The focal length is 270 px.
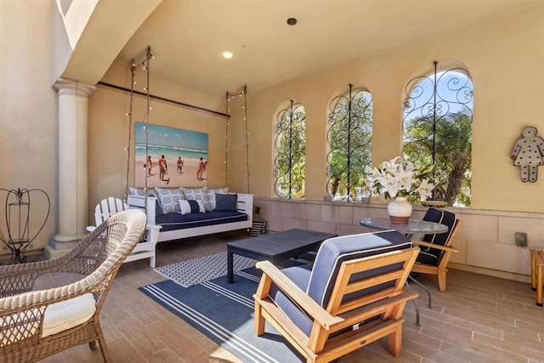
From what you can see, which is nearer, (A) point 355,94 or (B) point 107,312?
(B) point 107,312

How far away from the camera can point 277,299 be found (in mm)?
1696

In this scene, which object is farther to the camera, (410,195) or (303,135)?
(303,135)

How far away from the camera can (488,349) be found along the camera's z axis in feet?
5.91

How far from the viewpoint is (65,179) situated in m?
3.61

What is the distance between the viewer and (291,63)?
176 inches

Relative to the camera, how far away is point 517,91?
3066 millimetres

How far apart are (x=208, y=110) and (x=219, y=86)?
0.63 meters

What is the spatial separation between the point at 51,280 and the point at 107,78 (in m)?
3.18

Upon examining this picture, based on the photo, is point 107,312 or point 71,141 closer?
point 107,312

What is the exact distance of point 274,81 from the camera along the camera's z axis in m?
5.24

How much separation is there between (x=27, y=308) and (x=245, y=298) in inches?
66.6

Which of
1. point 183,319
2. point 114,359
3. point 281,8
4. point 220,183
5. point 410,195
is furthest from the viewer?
point 220,183

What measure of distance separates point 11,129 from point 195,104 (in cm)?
296

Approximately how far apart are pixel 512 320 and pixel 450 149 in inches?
86.1

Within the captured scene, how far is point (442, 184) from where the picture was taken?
367cm

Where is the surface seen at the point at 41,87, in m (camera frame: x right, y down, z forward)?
(-3.24, -1.31, 3.73)

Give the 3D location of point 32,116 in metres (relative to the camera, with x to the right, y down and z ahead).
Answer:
(-3.30, -0.90, 3.67)

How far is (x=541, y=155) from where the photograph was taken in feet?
9.39

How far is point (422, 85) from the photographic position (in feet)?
12.6

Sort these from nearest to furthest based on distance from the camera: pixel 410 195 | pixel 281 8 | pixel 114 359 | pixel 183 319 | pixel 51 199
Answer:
pixel 114 359 → pixel 183 319 → pixel 410 195 → pixel 281 8 → pixel 51 199

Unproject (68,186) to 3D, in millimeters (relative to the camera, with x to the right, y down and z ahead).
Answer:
(-2769, 69, 3619)

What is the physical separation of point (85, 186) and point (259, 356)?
3472 millimetres
